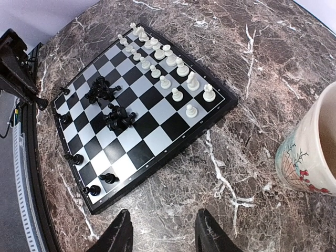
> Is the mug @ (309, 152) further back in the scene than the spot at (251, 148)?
no
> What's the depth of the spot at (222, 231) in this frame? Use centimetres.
6.8
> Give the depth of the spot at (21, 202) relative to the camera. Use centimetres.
32.3
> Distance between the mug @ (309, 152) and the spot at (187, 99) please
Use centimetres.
18.4
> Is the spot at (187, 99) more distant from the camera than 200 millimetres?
yes
